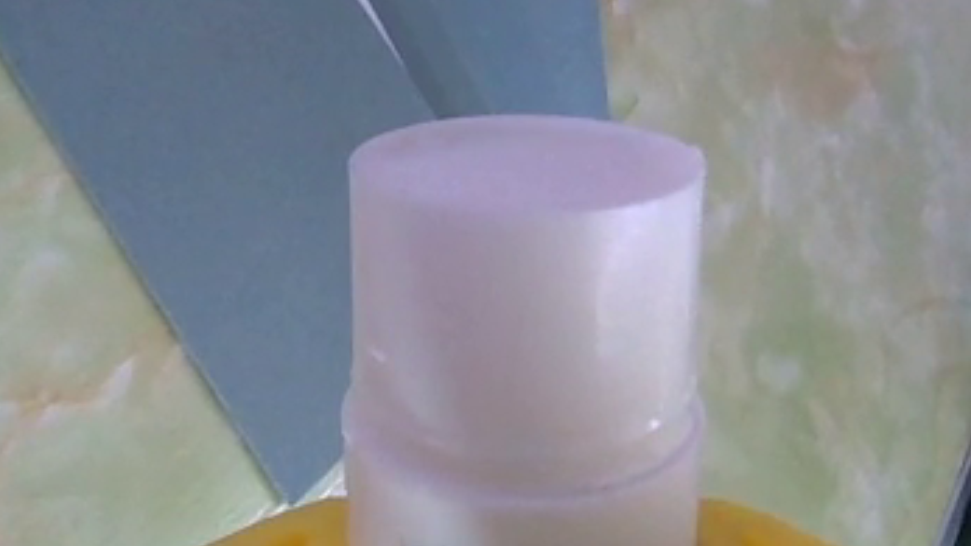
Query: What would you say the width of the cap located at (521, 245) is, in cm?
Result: About 2.1 cm
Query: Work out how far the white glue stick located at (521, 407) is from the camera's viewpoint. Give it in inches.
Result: About 2.5 in
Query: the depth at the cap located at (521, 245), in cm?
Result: About 6.1 cm
